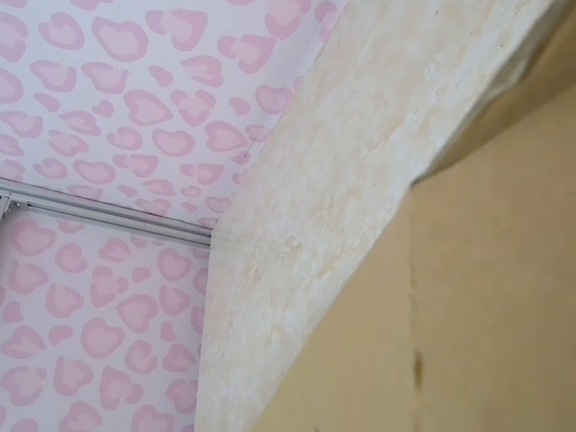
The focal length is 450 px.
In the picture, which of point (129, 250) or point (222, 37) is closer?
point (222, 37)

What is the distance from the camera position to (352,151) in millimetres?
452

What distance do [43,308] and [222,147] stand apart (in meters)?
0.421

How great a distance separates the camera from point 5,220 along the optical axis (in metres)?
0.876

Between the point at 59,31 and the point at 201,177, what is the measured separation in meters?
0.328

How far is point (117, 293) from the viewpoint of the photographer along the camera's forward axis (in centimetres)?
90.2

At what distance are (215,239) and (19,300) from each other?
354mm

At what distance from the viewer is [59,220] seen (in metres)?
0.917

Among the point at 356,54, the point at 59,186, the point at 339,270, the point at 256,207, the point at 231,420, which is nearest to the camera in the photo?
the point at 339,270

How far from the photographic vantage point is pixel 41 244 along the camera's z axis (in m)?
0.884

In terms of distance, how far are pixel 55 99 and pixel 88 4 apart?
0.612 ft

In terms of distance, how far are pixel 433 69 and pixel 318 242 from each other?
20.5 cm

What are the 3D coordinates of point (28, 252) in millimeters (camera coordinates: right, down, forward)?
(-478, 63, 867)

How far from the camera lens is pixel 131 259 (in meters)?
0.944

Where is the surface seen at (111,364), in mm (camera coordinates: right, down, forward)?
(-319, 252, 843)

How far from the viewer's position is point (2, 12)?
61.5 centimetres

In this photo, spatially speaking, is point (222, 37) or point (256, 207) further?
point (256, 207)

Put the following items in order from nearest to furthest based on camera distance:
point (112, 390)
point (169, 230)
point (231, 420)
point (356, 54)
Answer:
point (356, 54) < point (231, 420) < point (112, 390) < point (169, 230)

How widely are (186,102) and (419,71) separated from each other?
449 millimetres

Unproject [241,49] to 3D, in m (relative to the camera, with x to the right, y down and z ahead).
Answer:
(-0.064, -0.223, 0.645)

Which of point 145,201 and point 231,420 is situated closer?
point 231,420

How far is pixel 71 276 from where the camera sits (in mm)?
882

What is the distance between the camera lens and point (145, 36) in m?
0.636
